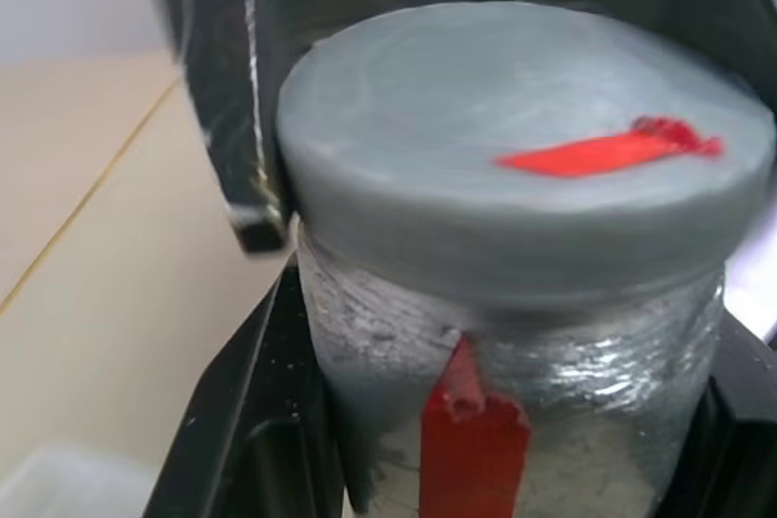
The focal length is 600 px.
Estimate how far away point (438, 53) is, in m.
0.064
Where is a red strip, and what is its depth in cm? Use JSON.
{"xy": [472, 509], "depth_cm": 6.1}
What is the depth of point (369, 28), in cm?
6.9
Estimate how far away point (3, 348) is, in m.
0.304
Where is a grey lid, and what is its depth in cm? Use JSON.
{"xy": [401, 111], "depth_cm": 5.6}
